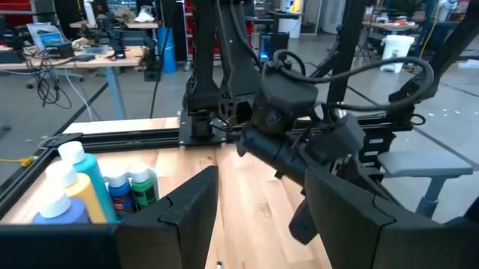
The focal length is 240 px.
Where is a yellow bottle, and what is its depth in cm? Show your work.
Position in the image: (75, 181)
Opposite edges: (54, 163), (103, 212)
Size in pixels = sqrt((103 - 54)^2 + (212 - 163)^2) = 69 px
True size: about 9.5 cm
Depth = focal length * true size / size in pixels = 240 * 9.5 / 69 = 33.0 cm
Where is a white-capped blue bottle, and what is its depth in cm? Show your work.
Position in the image: (84, 161)
Opposite edges: (68, 143), (112, 204)
Size in pixels = sqrt((112 - 68)^2 + (204 - 143)^2) = 75 px
True size: about 11.4 cm
Depth = focal length * true size / size in pixels = 240 * 11.4 / 75 = 36.5 cm
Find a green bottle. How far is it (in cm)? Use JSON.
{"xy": [142, 180], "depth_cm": 38.5}
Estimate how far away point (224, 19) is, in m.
0.346
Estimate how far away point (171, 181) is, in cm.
52.4
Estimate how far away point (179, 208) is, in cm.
6.8
